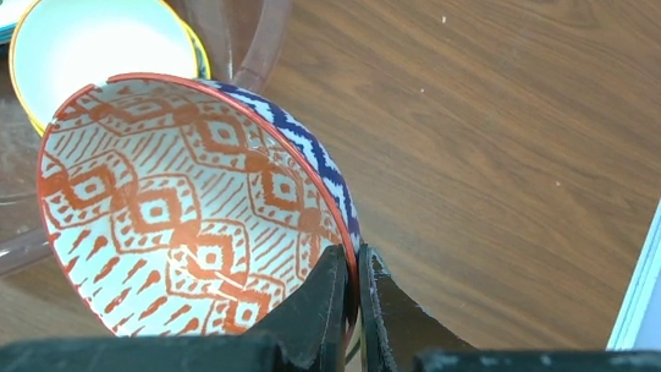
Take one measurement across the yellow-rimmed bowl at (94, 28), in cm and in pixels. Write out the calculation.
Physical size: about 10.6 cm
Edge pixels: (10, 72), (175, 13)
Size in the image = sqrt((175 - 10)^2 + (72 - 13)^2) = 175 px
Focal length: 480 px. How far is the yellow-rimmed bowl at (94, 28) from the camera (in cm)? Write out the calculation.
Distance from the camera = focal length * physical size / size in the image = 480 * 10.6 / 175 = 29.1 cm
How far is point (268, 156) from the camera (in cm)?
17.2
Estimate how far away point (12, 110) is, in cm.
35.8
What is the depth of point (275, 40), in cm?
24.0
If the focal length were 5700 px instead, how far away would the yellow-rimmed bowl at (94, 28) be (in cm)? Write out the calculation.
Distance from the camera = focal length * physical size / size in the image = 5700 * 10.6 / 175 = 345.3 cm
